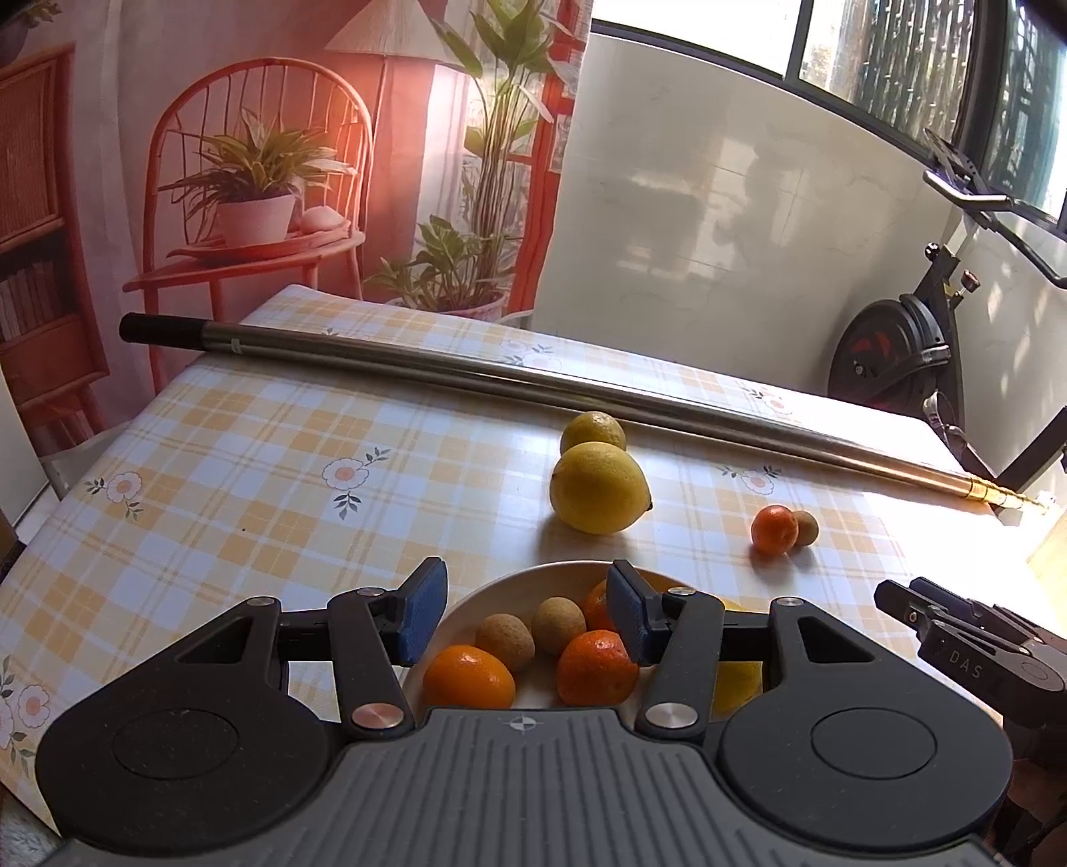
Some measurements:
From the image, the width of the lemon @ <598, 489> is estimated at 0.057 meters.
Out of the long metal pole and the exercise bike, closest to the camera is the long metal pole.
